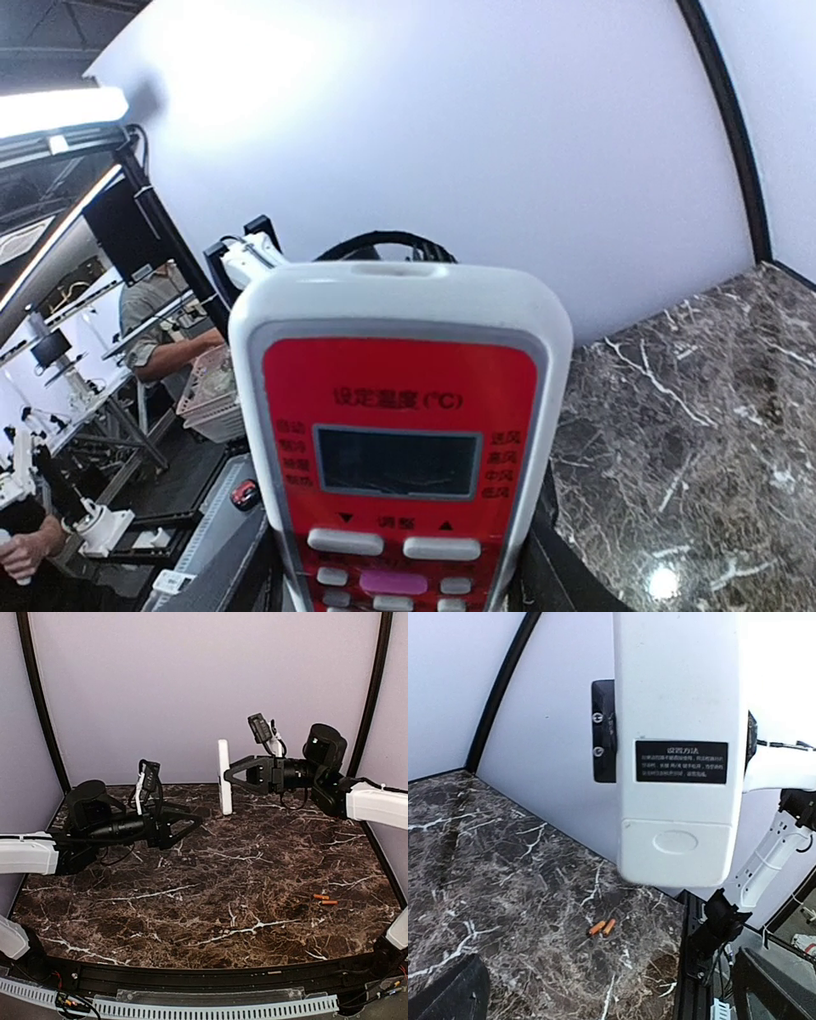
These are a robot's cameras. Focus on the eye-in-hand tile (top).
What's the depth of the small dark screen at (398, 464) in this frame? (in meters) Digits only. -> 0.073
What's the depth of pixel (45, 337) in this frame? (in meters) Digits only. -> 2.664
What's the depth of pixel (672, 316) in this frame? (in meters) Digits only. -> 0.633
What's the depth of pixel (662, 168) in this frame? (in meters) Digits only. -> 0.613
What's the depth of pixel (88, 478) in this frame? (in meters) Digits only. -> 2.761
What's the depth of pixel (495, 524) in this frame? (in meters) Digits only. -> 0.078
